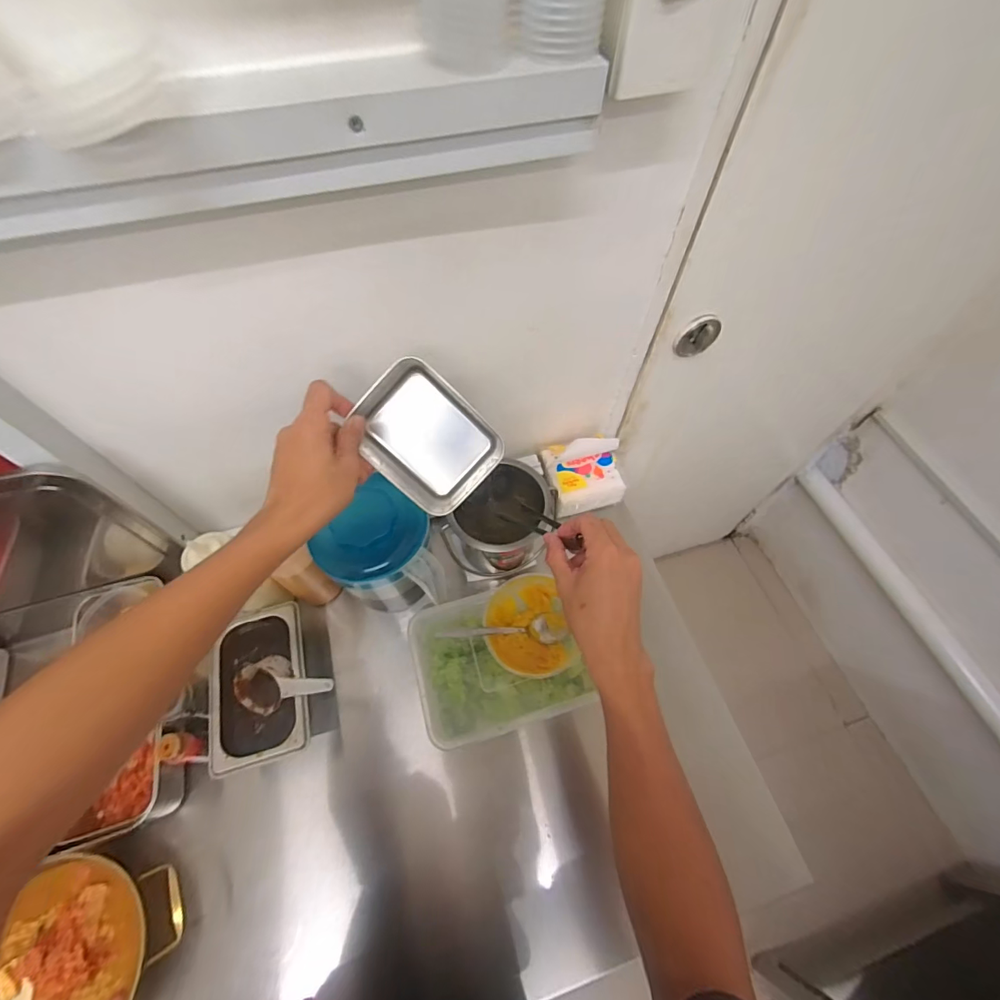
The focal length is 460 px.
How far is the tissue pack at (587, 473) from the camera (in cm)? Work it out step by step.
Edge pixels: (540, 459), (619, 440)
Real size ≈ 11.9 cm
Size in pixels = √((619 - 540)² + (459 - 440)²) = 81 px
Depth = focal length × real size / size in pixels = 460 × 11.9 / 81 = 67.6 cm
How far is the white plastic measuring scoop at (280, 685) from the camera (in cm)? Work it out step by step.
Edge pixels: (247, 710), (331, 679)
Real size ≈ 10.3 cm
Size in pixels = √((331 - 247)² + (710 - 679)²) = 90 px
Depth = focal length × real size / size in pixels = 460 × 10.3 / 90 = 52.6 cm
